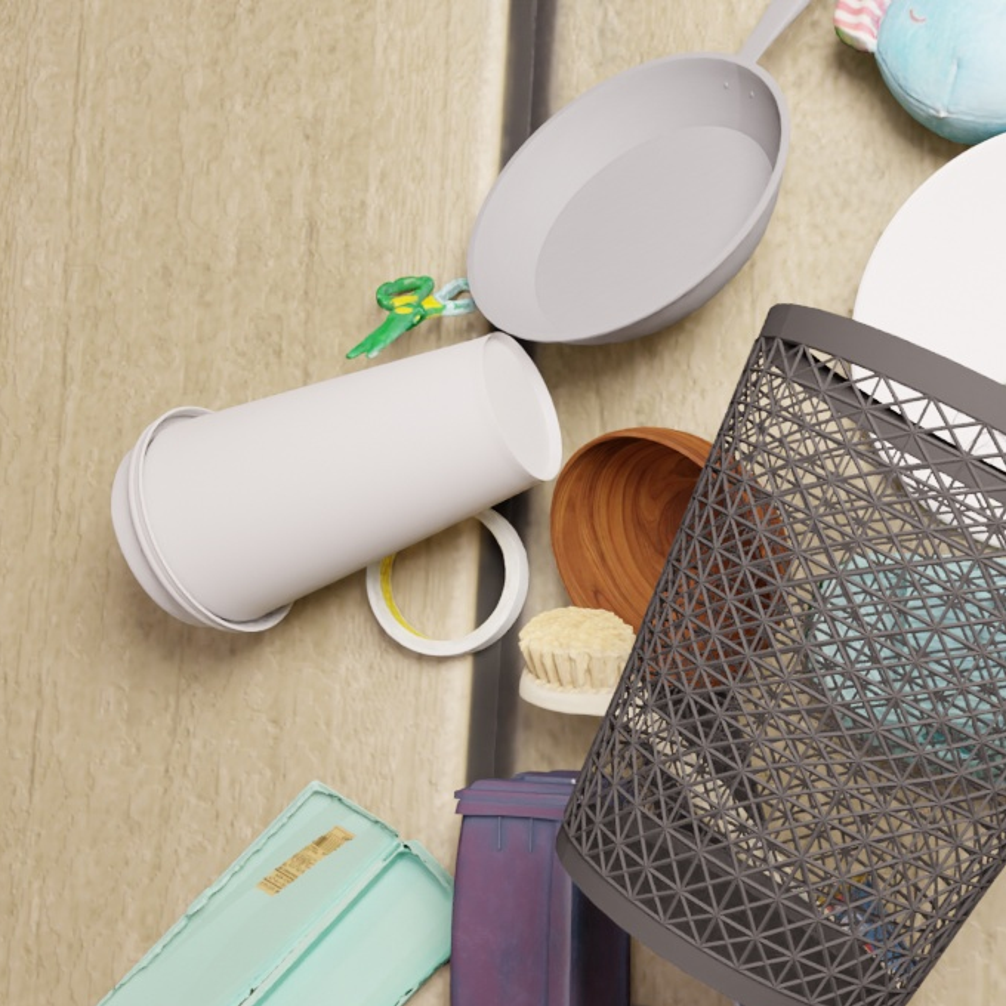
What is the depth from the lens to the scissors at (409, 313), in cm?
77.0
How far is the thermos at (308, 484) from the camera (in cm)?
73.8
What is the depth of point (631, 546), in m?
0.703
